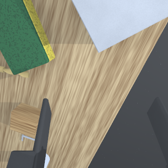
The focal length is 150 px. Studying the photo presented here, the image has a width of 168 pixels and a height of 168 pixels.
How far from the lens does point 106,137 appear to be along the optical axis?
1.104 metres

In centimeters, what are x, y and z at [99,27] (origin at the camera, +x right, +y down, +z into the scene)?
(1.5, -5.4, 14.2)

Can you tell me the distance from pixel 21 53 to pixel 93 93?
12.7cm

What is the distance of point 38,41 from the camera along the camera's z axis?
0.195 m

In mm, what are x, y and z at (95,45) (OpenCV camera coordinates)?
(11, -39, 149)

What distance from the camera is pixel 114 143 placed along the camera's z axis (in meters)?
1.110

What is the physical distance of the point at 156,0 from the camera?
0.127 meters

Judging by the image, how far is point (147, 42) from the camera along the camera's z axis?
0.205m

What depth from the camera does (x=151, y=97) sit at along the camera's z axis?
0.930 metres

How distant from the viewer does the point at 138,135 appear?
1049 millimetres

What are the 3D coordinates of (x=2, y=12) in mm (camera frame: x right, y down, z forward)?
(-107, -94, 187)

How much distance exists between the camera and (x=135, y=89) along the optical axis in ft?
3.038

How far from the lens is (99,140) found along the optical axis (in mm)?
281
